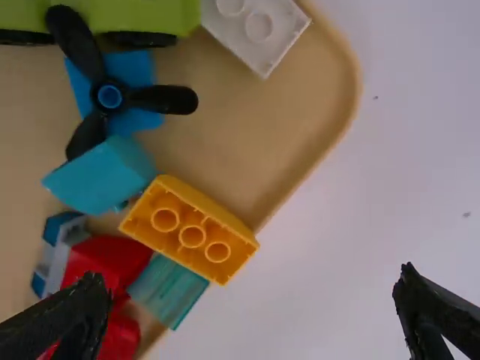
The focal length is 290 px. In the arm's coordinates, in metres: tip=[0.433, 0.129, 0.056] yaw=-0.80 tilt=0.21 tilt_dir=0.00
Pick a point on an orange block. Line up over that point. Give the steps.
Orange block: pixel (191, 229)
Where the gripper would land: (229, 209)
Error right in the picture ≈ -0.020 m
Error up in the picture ≈ -0.007 m
Picture right, in the arm's axes = (cos(yaw), sin(yaw)) = (cos(-0.80), sin(-0.80)) = (0.697, -0.717)
Picture up, in the arm's axes = (-sin(yaw), cos(yaw)) = (0.717, 0.697)
Move = error right × picture right + error up × picture up = -0.020 × (0.697, -0.717) + (-0.007) × (0.717, 0.697) = (-0.019, 0.009) m
Goal = tip + move = (0.433, 0.129) + (-0.019, 0.009) = (0.414, 0.138) m
Distance to move = √((-0.019)² + 0.009²) = 0.021 m
Lined up before moving (within 0.02 m)? 0.021 ≥ 0.02, so no
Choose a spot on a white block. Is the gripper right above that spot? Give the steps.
White block: pixel (259, 34)
Where the gripper would land: (229, 209)
Error right in the picture ≈ 0.016 m
Error up in the picture ≈ 0.085 m
Picture right, in the arm's axes = (cos(yaw), sin(yaw)) = (cos(-0.80), sin(-0.80)) = (0.697, -0.717)
Picture up, in the arm's axes = (-sin(yaw), cos(yaw)) = (0.717, 0.697)
Move = error right × picture right + error up × picture up = 0.016 × (0.697, -0.717) + 0.085 × (0.717, 0.697) = (0.072, 0.048) m
Goal = tip + move = (0.433, 0.129) + (0.072, 0.048) = (0.505, 0.177) m
Distance to move = √(0.072² + 0.048²) = 0.087 m
Lined up (within 0.02 m)? 0.087 ≥ 0.02, so no
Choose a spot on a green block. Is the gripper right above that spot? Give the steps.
Green block: pixel (136, 15)
Where the gripper would land: (229, 209)
Error right in the picture ≈ -0.032 m
Error up in the picture ≈ 0.087 m
Picture right, in the arm's axes = (cos(yaw), sin(yaw)) = (cos(-0.80), sin(-0.80)) = (0.697, -0.717)
Picture up, in the arm's axes = (-sin(yaw), cos(yaw)) = (0.717, 0.697)
Move = error right × picture right + error up × picture up = -0.032 × (0.697, -0.717) + 0.087 × (0.717, 0.697) = (0.040, 0.084) m
Goal = tip + move = (0.433, 0.129) + (0.040, 0.084) = (0.473, 0.213) m
Distance to move = √(0.040² + 0.084²) = 0.093 m
Lined up (within 0.02 m)? 0.093 ≥ 0.02, so no
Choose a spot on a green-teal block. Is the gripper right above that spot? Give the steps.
Green-teal block: pixel (169, 289)
Where the gripper would land: (229, 209)
Error right in the picture ≈ -0.034 m
Error up in the picture ≈ -0.039 m
Picture right, in the arm's axes = (cos(yaw), sin(yaw)) = (cos(-0.80), sin(-0.80)) = (0.697, -0.717)
Picture up, in the arm's axes = (-sin(yaw), cos(yaw)) = (0.717, 0.697)
Move = error right × picture right + error up × picture up = -0.034 × (0.697, -0.717) + (-0.039) × (0.717, 0.697) = (-0.052, -0.003) m
Goal = tip + move = (0.433, 0.129) + (-0.052, -0.003) = (0.381, 0.126) m
Distance to move = √((-0.052)² + (-0.003)²) = 0.052 m
Lined up (within 0.02 m)? 0.052 ≥ 0.02, so no
